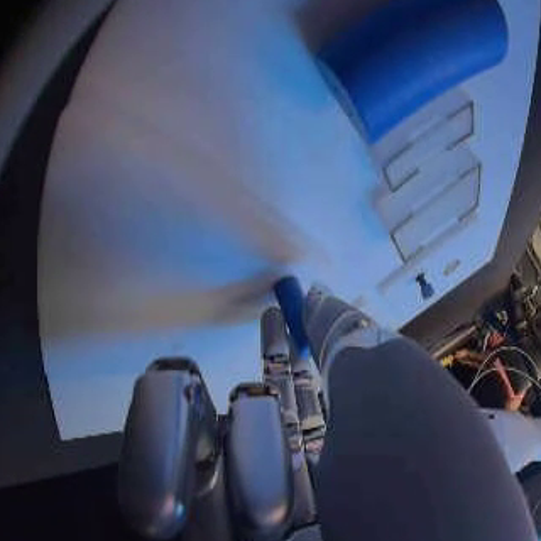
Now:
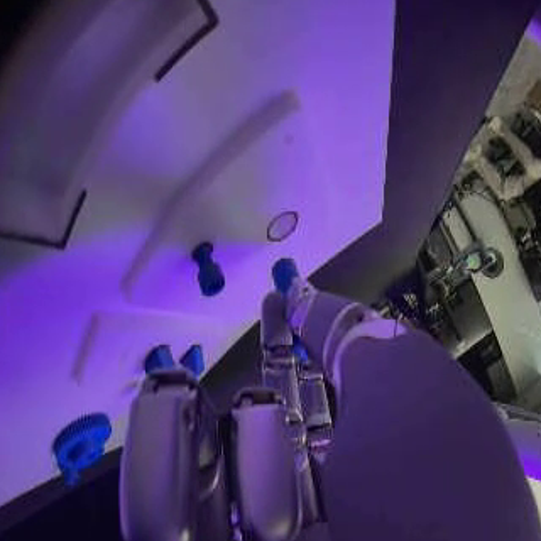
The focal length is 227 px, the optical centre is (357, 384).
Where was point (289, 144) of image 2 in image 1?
[464, 231]
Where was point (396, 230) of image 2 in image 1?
[497, 263]
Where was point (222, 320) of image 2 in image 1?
[396, 317]
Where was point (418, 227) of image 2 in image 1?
[515, 254]
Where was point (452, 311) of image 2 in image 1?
[537, 330]
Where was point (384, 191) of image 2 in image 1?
[495, 242]
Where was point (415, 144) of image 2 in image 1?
[513, 215]
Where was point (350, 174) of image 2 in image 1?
[481, 238]
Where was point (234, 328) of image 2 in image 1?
[396, 325]
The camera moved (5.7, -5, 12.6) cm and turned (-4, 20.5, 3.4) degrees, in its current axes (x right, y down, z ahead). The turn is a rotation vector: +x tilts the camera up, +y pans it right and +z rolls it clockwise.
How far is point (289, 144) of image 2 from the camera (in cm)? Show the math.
Match in image 1: (464, 231)
Lens distortion: too large to triangulate
Depth ~ 8.0 cm
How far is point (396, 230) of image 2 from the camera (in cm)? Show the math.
Match in image 1: (497, 263)
Lens distortion: too large to triangulate
Depth ~ 27.2 cm
